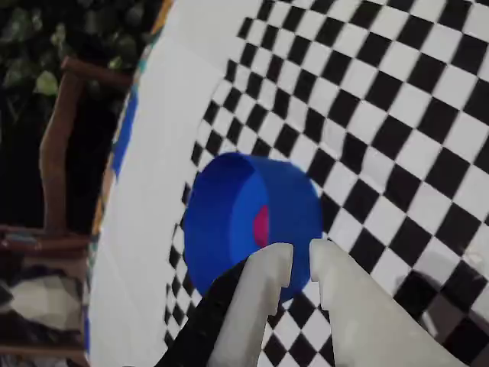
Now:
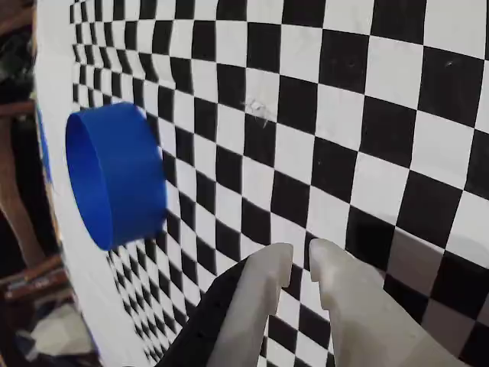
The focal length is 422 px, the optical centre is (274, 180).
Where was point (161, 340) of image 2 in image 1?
out of view
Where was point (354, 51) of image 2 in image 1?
out of view
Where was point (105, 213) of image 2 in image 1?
[214, 258]
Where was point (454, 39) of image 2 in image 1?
out of view
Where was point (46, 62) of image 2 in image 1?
[171, 52]
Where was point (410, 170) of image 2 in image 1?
out of view
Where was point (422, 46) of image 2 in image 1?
out of view
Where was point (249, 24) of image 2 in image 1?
out of view
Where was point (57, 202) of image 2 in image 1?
[117, 197]
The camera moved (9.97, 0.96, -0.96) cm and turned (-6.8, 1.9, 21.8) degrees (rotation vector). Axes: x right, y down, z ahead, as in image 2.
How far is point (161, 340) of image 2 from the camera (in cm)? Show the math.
Match in image 1: out of view, so can't triangulate
Depth by eye ≈ 35.3 cm
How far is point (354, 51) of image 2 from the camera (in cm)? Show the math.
Match in image 1: out of view, so can't triangulate
Depth by eye ≈ 13.0 cm
